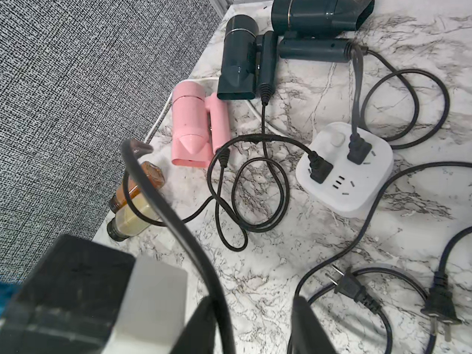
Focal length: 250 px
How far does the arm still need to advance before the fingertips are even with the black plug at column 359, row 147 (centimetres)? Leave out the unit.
20.4
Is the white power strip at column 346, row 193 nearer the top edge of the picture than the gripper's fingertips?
Yes
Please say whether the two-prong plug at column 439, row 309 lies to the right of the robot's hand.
Yes
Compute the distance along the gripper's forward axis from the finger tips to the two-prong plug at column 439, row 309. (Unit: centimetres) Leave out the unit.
9.0
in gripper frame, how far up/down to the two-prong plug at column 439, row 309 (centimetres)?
11.8 down
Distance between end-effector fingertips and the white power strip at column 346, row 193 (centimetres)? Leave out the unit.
23.4
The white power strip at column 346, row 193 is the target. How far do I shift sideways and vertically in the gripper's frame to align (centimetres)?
10.9 to the right and 6.9 down
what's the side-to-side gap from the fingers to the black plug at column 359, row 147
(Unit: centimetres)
11.7 to the right
